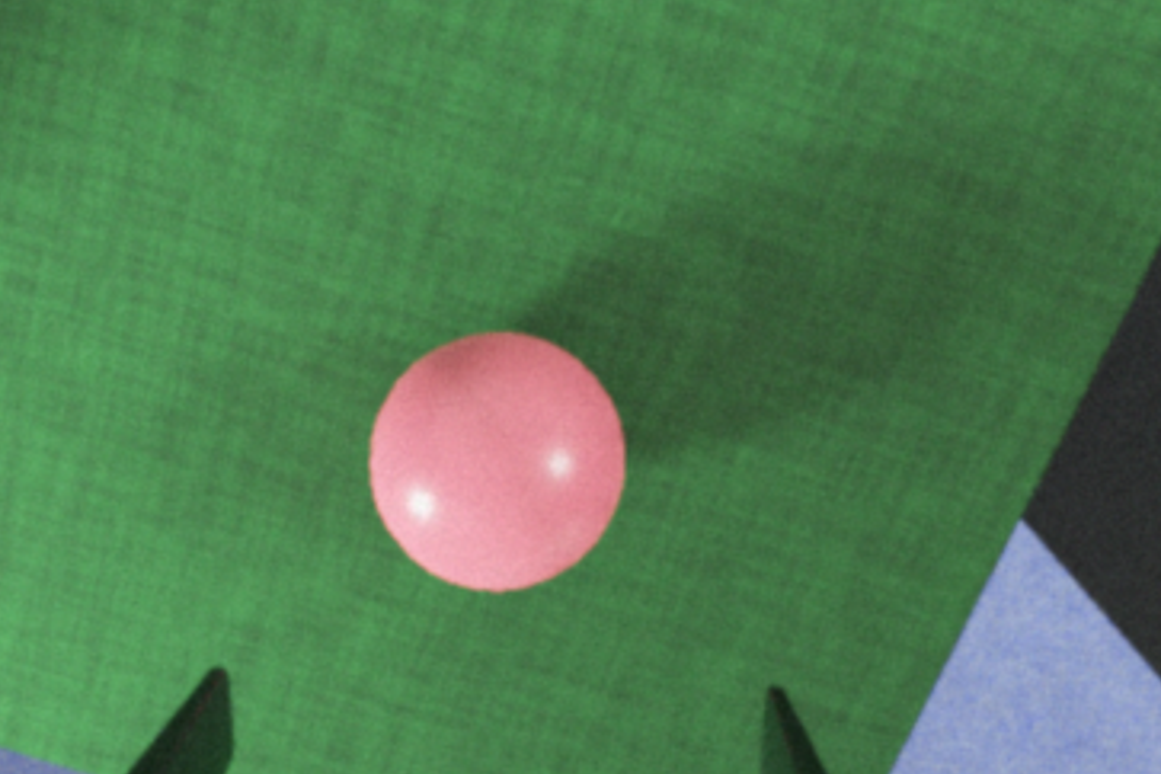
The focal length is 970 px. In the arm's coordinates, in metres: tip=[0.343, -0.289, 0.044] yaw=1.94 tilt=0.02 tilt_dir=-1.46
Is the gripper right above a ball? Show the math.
Ball: at (497, 462)
Going straight down, the gripper lands at: (529, 492)
Offset right in the picture ≈ -0.008 m
Offset up in the picture ≈ 0.007 m
Picture right, in the arm's axes = (cos(yaw), sin(yaw)) = (cos(1.94), sin(1.94)) = (-0.361, 0.933)
Picture up, in the arm's axes = (-sin(yaw), cos(yaw)) = (-0.933, -0.361)
Move = offset right × picture right + offset up × picture up = -0.008 × (-0.361, 0.933) + 0.007 × (-0.933, -0.361) = (-0.004, -0.010) m
New position = tip + move = (0.343, -0.289) + (-0.004, -0.010) = (0.339, -0.299) m
Distance to move = √((-0.004)² + (-0.010)²) = 0.011 m
Lined up (within 0.02 m)? 0.011 < 0.02, so yes
